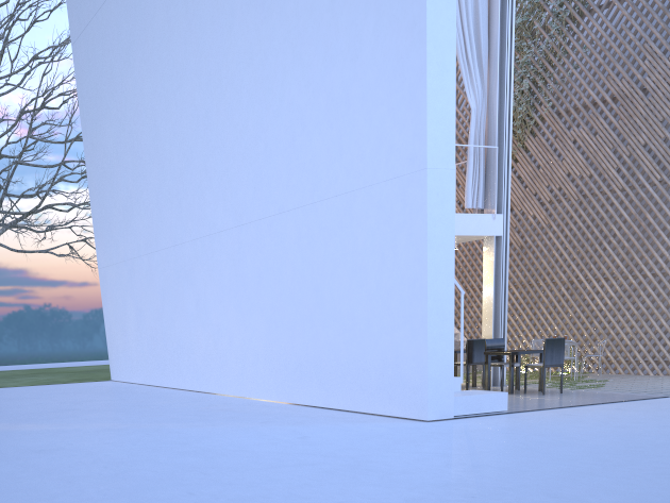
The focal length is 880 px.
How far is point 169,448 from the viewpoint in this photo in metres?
4.68

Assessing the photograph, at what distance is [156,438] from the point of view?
5148 mm

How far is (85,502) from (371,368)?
309 centimetres

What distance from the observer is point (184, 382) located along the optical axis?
9436mm

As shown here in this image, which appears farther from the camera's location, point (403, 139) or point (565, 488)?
point (403, 139)

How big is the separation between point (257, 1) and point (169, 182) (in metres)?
2.45

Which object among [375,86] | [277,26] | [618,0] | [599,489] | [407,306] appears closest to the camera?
[599,489]

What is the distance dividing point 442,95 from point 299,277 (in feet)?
6.18

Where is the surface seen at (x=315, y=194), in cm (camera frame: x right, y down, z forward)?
(-14, -36, 674)

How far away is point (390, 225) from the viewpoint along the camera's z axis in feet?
19.2

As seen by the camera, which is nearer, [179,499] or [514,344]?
[179,499]

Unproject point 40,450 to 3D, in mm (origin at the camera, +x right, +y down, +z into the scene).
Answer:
(-1620, 1005, 4816)

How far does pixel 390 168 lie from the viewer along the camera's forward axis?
19.3 ft

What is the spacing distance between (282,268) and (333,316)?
88 centimetres

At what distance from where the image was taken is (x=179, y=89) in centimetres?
910

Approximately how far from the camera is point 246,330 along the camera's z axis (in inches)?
312

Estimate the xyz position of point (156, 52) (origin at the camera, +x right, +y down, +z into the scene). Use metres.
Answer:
(-1.65, -1.68, 9.58)

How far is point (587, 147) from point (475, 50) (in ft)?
6.52

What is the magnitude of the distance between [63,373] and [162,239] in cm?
632

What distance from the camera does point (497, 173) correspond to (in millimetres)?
8083

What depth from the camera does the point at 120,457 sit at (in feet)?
14.4

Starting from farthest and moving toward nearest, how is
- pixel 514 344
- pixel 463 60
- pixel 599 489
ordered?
pixel 514 344, pixel 463 60, pixel 599 489

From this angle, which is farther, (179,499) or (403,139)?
(403,139)
